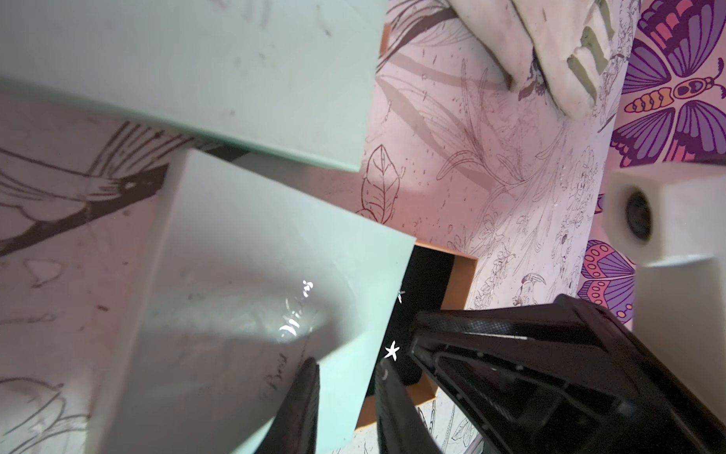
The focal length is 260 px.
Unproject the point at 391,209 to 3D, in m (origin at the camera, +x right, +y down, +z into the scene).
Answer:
(0.016, -0.010, 0.158)

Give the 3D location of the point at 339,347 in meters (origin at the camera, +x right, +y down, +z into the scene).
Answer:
(-0.010, 0.044, 0.102)

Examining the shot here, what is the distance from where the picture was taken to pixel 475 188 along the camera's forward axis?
0.708 feet

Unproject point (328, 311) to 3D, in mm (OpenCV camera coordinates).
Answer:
(-13, 29, 95)

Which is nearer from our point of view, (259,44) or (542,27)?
(259,44)

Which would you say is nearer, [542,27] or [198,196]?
[198,196]

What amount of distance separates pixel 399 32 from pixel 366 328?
135mm

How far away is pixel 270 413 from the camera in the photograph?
87 millimetres

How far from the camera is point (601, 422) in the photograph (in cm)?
10.7

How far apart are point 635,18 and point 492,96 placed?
1.431ft

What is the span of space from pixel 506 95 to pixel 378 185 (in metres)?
0.149

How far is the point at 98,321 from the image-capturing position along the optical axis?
7.9cm

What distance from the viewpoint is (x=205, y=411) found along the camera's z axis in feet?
0.237

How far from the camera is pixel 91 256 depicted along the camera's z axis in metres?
0.075

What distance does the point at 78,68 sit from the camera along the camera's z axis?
0.044 meters

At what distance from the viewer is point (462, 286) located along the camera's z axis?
0.176 m

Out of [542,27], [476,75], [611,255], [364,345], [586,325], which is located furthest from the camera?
[611,255]

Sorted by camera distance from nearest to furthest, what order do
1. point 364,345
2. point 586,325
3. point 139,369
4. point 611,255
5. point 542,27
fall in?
point 139,369 → point 364,345 → point 586,325 → point 542,27 → point 611,255

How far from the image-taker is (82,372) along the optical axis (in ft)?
0.260

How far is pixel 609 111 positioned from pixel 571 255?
0.729 ft

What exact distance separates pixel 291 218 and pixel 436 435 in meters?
0.291

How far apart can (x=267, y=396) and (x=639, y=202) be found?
15.8 cm

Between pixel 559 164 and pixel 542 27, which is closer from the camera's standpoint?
pixel 542 27
